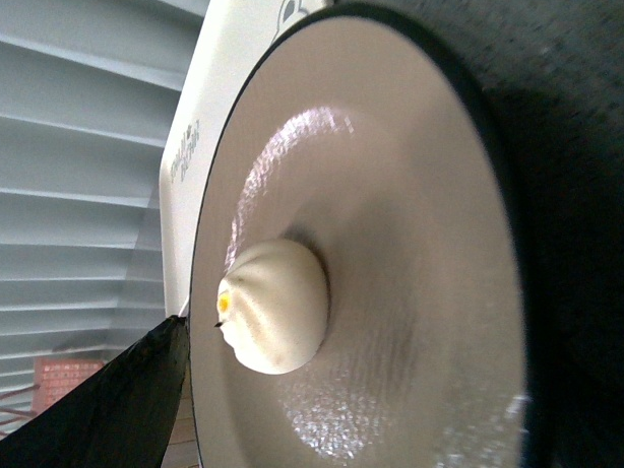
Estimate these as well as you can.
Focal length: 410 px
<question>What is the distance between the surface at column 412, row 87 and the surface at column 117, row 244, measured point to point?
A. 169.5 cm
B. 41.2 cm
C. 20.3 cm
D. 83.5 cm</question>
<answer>D.</answer>
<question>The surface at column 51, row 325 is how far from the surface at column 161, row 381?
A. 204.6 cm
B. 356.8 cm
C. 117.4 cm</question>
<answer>C.</answer>
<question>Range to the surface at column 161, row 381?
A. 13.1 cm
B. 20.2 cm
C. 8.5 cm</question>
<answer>C.</answer>
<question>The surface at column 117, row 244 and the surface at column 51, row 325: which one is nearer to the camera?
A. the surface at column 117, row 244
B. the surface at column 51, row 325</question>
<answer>A.</answer>
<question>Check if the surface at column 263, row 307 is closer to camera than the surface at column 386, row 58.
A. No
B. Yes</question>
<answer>A.</answer>
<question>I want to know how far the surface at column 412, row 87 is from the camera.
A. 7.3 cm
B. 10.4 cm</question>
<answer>B.</answer>
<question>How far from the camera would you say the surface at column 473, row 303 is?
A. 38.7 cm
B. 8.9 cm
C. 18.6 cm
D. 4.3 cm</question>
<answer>B.</answer>
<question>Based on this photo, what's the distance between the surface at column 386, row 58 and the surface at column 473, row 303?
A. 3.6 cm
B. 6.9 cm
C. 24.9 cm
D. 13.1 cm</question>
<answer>B.</answer>
